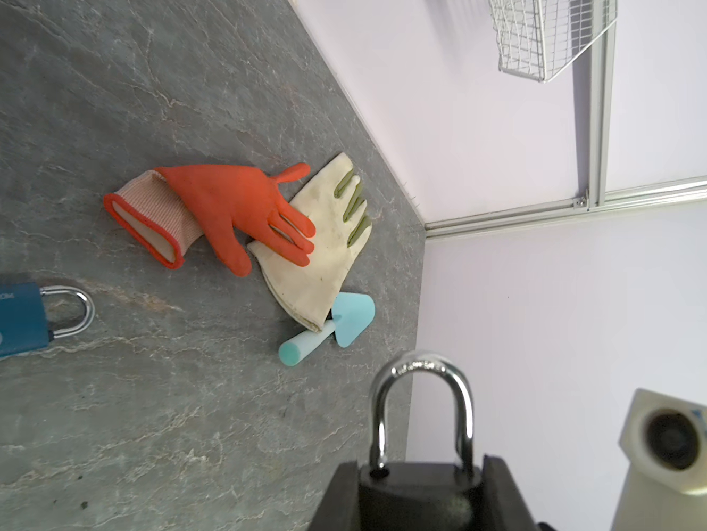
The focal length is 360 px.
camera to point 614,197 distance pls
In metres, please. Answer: 0.692
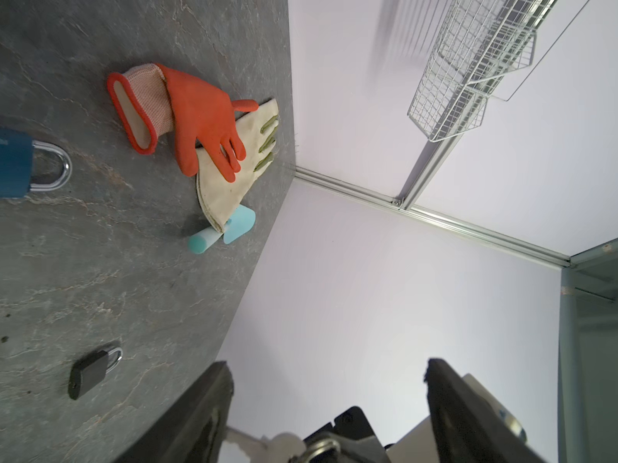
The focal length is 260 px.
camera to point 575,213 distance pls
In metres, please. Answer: 0.653
